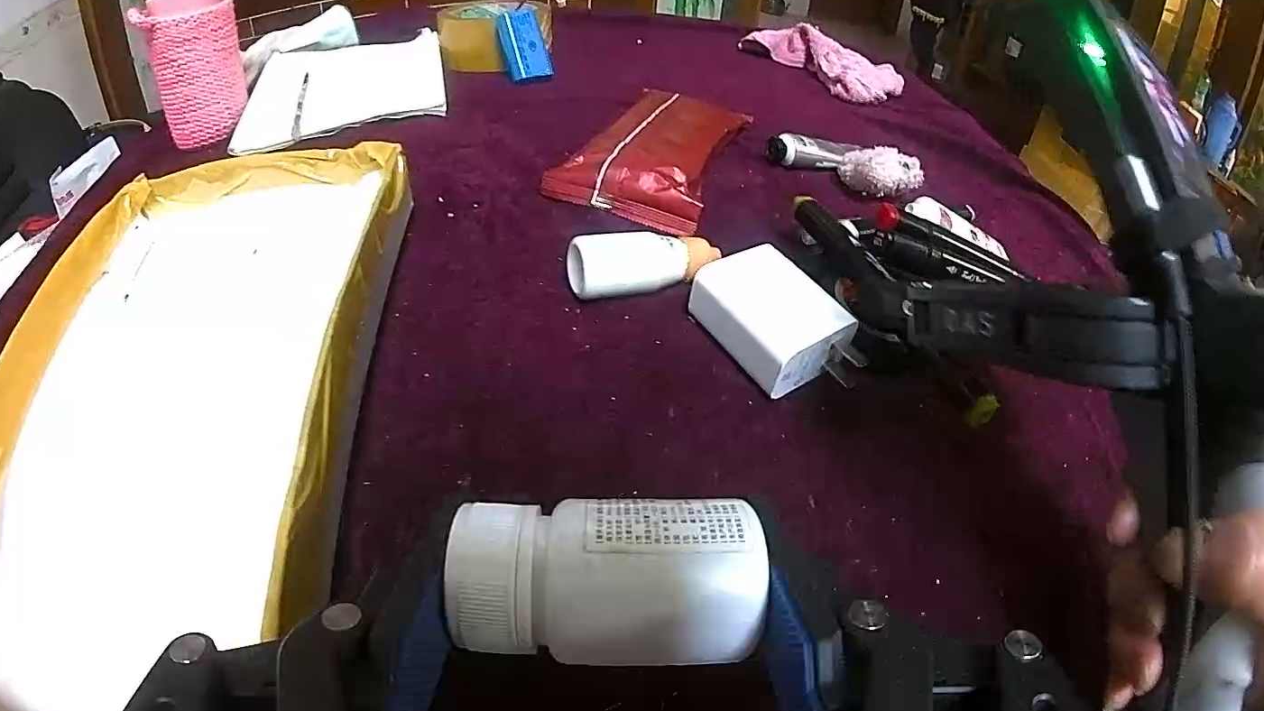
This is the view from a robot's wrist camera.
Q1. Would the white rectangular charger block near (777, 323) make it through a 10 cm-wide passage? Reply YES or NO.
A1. YES.

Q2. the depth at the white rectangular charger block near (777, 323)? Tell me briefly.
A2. It's roughly 20.3 cm from the lens.

